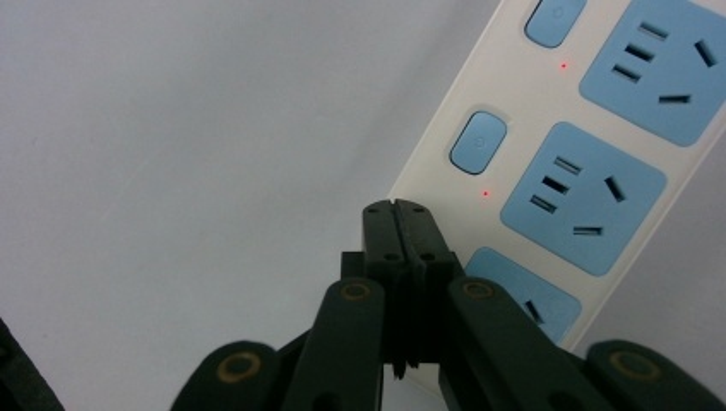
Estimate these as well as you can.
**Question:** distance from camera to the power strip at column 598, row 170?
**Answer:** 10.6 centimeters.

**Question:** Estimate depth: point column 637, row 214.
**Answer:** 10.5 centimeters.

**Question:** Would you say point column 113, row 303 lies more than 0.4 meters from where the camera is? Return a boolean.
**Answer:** False

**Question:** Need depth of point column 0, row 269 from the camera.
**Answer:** 17.8 centimeters.

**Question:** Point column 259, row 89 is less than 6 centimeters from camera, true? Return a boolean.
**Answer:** False

